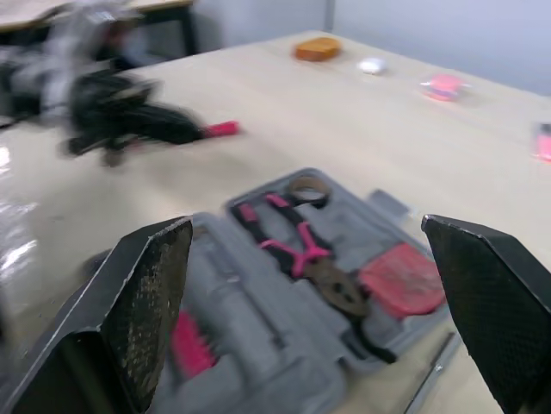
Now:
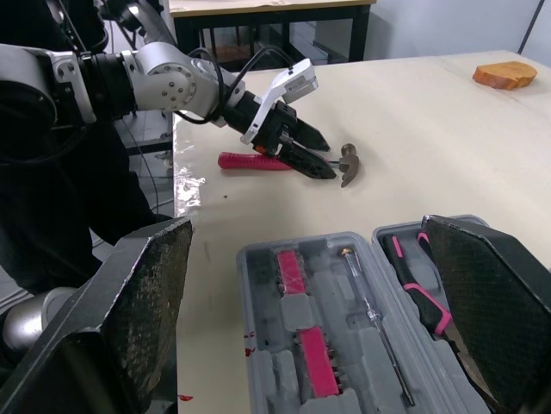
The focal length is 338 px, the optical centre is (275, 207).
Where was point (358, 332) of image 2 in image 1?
[224, 302]
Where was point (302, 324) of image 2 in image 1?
hidden
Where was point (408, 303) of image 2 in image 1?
[266, 258]
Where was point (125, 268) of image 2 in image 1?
on the gripper
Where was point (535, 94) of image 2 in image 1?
[343, 61]
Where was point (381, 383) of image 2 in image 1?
[254, 338]
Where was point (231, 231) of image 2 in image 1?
[75, 250]
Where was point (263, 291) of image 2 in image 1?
hidden
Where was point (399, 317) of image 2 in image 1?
[260, 274]
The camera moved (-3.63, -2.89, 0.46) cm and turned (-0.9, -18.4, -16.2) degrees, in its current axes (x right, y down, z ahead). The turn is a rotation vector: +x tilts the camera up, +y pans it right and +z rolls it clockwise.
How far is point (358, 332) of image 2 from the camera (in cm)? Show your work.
Same point in image 1: (224, 302)
Lens distortion: small
With the camera's turn undone = (224, 302) rotated by (0.9, 18.4, 16.2) degrees = (308, 293)
Parallax in x = 308 - 358 = -50 px
Pixels from centre = 308 - 275 = 33 px
Depth = (focal length * move right - pixels from centre * move ahead) / parallax = (338 * (-3.63) - 33 * 0.46) / (-50) = (-1226.94 - 15.18) / (-50) = -1242.12 / (-50) = 24.8 cm
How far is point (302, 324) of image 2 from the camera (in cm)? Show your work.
Same point in image 1: hidden, so can't triangulate
Estimated depth ~ 25.2 cm
